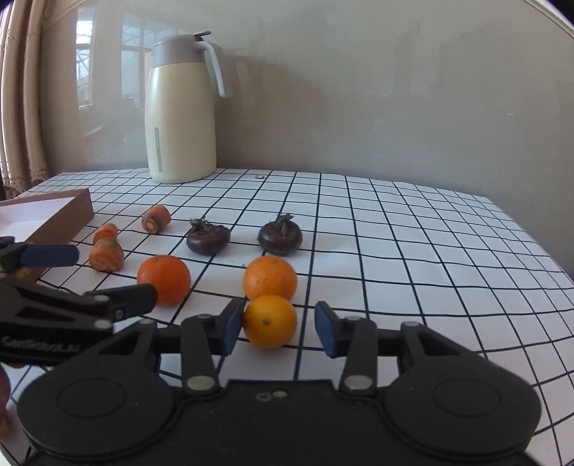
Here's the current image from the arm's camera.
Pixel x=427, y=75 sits 15.1 inches from the camera.
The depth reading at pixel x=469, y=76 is 14.1 inches.
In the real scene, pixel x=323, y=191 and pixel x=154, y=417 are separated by 15.9 inches, point to point.
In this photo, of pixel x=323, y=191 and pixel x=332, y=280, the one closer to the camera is pixel x=332, y=280.
